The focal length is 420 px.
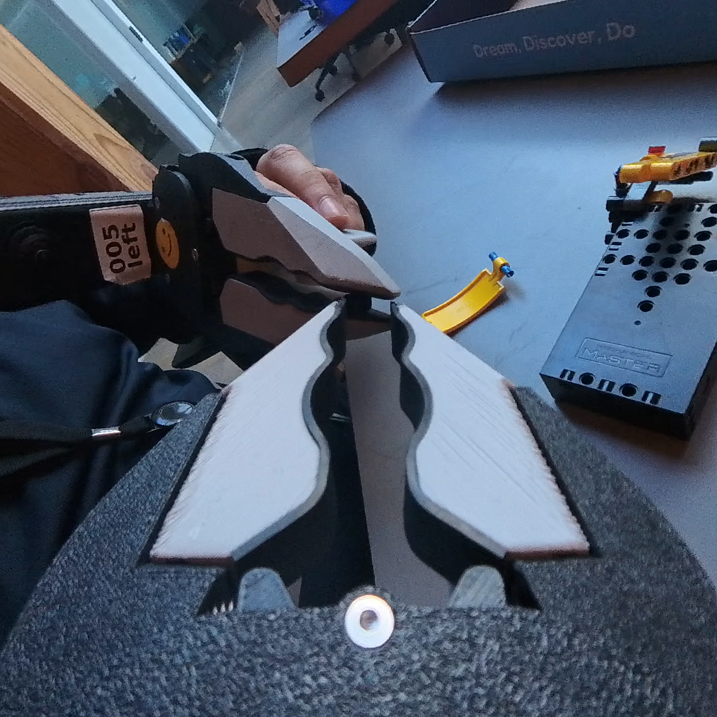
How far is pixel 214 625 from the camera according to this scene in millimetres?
52

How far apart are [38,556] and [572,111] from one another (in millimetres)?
446

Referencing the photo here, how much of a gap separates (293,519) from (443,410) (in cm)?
3.9

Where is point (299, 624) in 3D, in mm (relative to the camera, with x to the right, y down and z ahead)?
(-7, 32, 52)

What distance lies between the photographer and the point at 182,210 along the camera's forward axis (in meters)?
0.204

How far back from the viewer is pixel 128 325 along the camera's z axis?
41.9cm

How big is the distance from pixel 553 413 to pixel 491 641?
0.051 metres

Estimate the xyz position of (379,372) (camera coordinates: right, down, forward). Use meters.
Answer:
(0.014, 0.008, 0.286)

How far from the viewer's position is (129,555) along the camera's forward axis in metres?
0.064

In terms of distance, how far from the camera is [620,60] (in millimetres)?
295

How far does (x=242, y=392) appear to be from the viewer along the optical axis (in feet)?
0.315

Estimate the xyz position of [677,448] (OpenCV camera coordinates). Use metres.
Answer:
(0.127, 0.035, 0.166)

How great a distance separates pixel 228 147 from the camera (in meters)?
4.162

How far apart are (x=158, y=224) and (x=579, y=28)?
0.321 m

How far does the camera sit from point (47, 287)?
192 millimetres

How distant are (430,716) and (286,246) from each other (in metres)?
0.147

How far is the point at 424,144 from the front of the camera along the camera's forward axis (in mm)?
417
